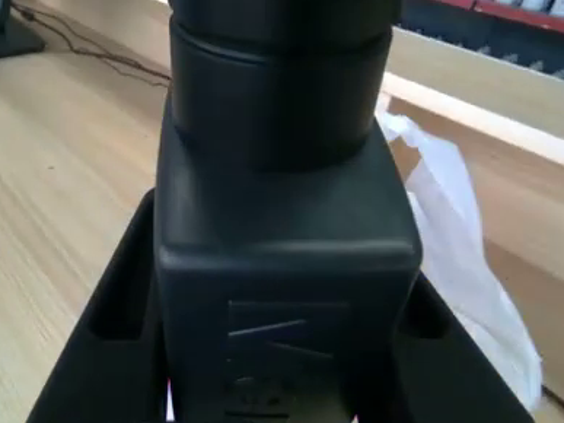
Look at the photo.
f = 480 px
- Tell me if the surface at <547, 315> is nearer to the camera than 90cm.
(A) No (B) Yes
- B
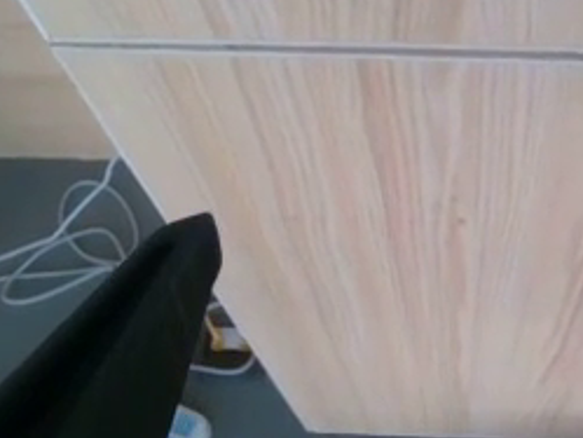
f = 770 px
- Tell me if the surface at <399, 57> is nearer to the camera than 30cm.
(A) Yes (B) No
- B
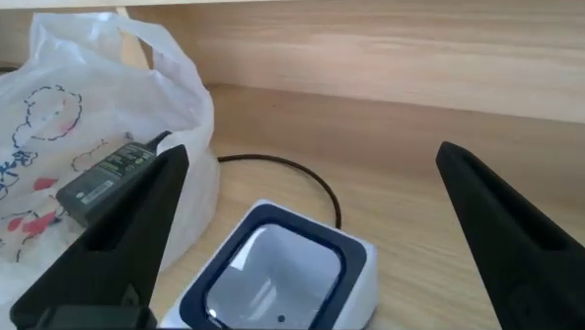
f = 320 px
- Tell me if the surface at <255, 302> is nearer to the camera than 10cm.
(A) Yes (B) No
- B
